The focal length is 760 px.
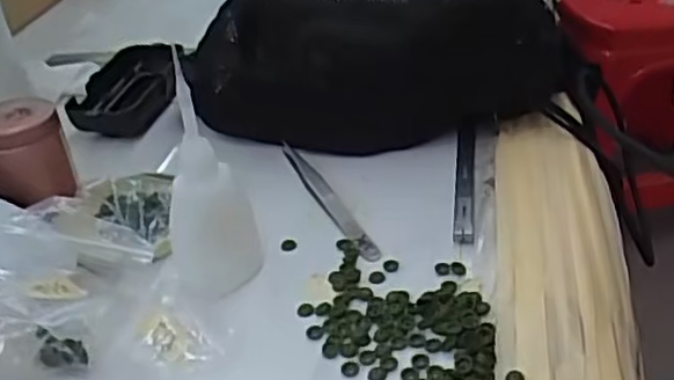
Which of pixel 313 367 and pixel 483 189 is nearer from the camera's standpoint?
pixel 313 367

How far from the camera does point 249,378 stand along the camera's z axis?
34.2 centimetres

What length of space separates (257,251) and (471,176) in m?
0.138

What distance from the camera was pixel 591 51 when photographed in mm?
1366

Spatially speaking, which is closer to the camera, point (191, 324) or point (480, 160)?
point (191, 324)

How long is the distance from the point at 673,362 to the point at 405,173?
4.472 ft

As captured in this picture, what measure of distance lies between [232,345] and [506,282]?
0.135 metres

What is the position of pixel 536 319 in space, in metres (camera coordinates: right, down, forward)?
(0.094, 0.061, 0.352)

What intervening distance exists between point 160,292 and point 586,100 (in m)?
0.312

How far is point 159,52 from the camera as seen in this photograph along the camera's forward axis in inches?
24.01

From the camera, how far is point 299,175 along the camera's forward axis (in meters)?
0.479

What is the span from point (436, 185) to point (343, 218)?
6.0cm

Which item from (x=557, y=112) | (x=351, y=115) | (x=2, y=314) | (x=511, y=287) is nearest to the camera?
(x=2, y=314)

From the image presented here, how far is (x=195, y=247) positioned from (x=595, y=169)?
9.73 inches

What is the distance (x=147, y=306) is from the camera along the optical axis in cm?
39.5

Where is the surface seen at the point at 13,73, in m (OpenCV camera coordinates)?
(-0.211, -0.077, 0.528)

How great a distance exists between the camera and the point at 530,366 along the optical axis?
1.082 ft

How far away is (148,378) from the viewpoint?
0.347 m

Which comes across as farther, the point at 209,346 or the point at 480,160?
the point at 480,160

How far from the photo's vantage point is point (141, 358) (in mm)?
360

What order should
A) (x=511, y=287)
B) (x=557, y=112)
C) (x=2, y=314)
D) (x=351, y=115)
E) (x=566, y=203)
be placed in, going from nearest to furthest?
(x=2, y=314), (x=511, y=287), (x=566, y=203), (x=557, y=112), (x=351, y=115)

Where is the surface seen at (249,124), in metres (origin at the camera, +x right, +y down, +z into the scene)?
(-0.061, -0.046, 0.549)

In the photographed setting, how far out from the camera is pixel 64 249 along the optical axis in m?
0.396
